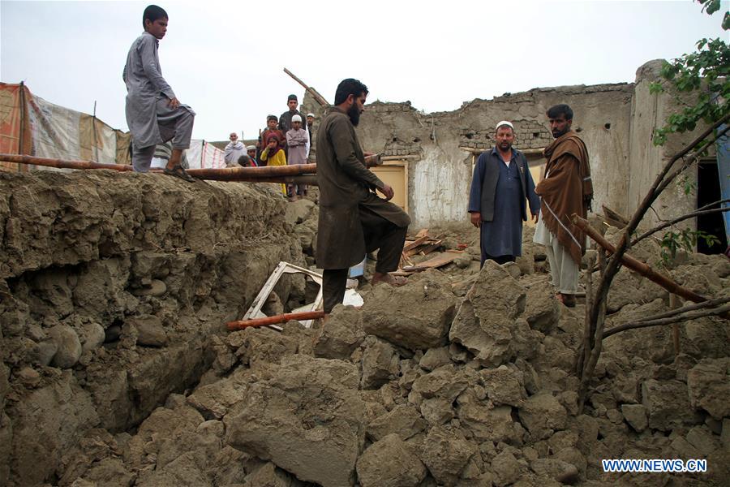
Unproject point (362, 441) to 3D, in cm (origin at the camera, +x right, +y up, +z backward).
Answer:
(-1, -84, -231)

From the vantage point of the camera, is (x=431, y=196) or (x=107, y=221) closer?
(x=107, y=221)

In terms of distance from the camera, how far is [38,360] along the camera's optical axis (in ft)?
7.98

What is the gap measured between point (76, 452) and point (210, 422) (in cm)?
60

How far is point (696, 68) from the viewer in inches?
258

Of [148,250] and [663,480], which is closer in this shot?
[663,480]

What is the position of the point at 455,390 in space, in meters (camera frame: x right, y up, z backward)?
(0.43, -0.69, -2.57)

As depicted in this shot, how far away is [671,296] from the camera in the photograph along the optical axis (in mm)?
3379

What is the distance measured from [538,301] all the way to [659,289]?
5.10ft

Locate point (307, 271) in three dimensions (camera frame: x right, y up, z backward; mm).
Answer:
(-597, -288, -5621)

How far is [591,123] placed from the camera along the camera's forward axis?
1136 cm

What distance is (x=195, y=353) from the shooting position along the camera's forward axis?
3.70 m

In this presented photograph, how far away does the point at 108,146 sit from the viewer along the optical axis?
966cm

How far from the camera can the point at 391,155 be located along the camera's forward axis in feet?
40.8

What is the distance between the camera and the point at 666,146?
29.0ft

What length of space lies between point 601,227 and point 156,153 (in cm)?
549

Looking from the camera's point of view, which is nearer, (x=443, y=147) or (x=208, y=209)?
(x=208, y=209)

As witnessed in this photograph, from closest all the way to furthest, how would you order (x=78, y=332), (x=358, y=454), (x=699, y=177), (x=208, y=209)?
1. (x=358, y=454)
2. (x=78, y=332)
3. (x=208, y=209)
4. (x=699, y=177)

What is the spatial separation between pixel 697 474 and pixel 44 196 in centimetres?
328

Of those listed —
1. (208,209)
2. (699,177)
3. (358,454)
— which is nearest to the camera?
(358,454)

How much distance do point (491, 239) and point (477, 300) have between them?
2.18m

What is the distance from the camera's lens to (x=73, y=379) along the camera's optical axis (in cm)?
262

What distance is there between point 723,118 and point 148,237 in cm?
315
